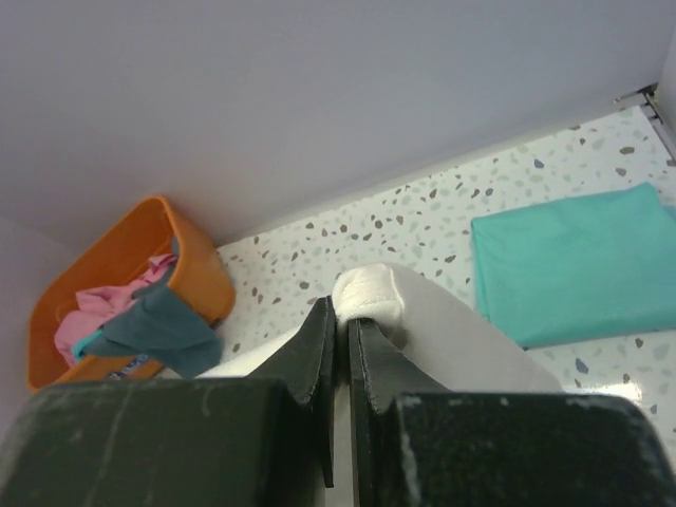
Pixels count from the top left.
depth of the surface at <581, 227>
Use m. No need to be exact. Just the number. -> 0.58
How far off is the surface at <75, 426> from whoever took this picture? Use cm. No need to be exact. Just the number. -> 3
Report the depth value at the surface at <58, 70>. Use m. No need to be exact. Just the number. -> 0.57
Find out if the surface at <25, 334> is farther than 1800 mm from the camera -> no
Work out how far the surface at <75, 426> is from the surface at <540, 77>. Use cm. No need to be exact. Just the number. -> 74
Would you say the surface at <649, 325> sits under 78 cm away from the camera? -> yes
